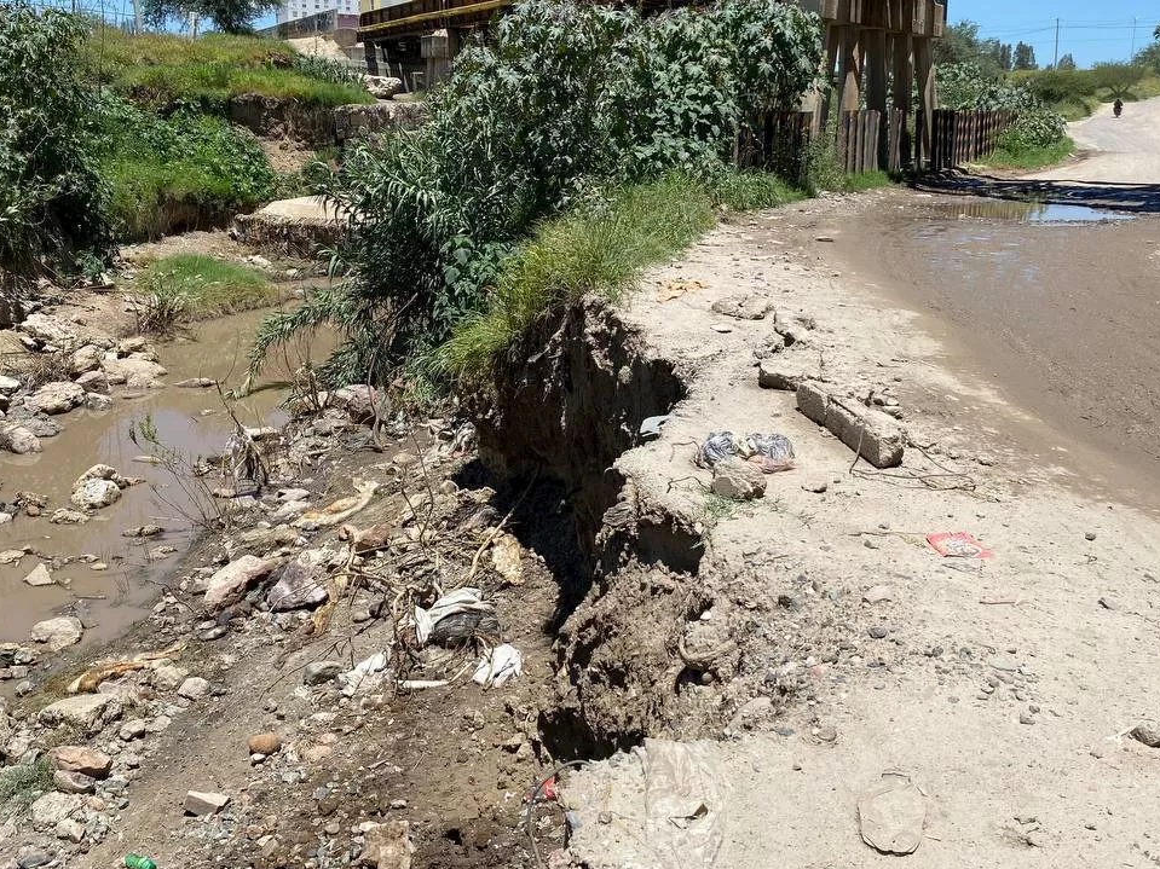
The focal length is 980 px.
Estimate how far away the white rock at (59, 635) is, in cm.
627.3
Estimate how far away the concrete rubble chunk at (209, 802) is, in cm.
418.8
